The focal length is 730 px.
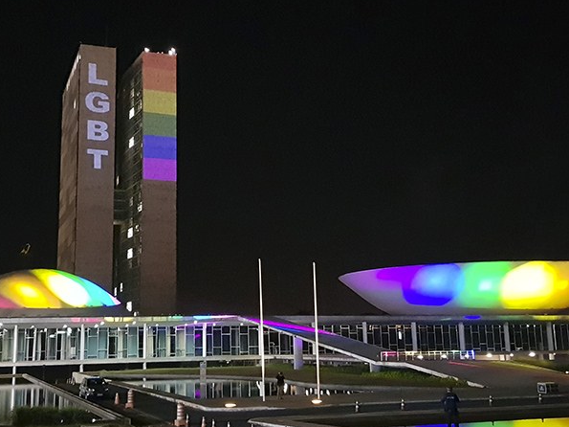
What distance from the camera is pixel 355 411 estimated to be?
28667 mm

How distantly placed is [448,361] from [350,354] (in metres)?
7.47

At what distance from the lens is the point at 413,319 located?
73.9 metres

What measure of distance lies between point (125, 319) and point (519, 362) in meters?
33.4

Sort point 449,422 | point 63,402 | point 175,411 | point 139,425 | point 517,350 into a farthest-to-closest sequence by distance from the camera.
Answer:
point 517,350, point 63,402, point 175,411, point 139,425, point 449,422

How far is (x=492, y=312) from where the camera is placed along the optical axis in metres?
75.5

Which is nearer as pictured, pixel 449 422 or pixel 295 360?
pixel 449 422

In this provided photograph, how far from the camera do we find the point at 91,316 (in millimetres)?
67173

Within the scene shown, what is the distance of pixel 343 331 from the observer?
7533 centimetres

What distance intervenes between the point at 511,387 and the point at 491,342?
38.5 metres

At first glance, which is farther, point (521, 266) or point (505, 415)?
point (521, 266)

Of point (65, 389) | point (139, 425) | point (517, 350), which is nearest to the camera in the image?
point (139, 425)

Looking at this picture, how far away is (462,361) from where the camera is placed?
174 feet

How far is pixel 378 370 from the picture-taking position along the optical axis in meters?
53.0

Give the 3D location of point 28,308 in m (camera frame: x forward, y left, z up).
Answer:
(68.50, 24.20, -9.00)

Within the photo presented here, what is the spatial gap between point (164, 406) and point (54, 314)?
39.8 metres

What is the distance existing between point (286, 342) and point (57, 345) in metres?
22.1

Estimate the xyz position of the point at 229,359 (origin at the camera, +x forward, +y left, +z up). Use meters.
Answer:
(71.93, 5.44, -14.26)

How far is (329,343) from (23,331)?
94.8ft

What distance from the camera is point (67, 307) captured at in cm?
7201

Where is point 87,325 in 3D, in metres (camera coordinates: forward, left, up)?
(67.93, 18.37, -10.49)

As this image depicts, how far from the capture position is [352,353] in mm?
56067

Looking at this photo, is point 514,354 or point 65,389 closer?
point 65,389
